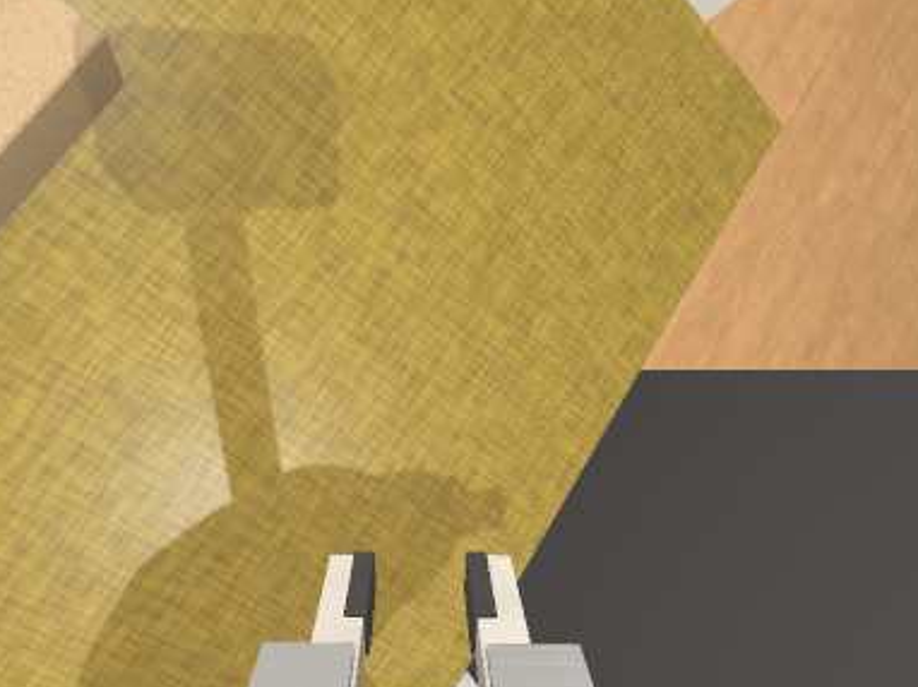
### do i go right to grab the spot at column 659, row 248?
Yes.

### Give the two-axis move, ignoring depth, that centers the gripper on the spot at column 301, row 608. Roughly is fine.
0.04 m left, 0.04 m down.

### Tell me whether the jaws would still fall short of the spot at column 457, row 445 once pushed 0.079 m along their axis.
No.

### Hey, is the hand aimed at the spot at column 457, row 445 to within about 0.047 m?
Yes.

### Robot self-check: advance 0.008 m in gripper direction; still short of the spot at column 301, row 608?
Yes.

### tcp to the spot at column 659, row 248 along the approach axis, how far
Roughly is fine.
~0.13 m.

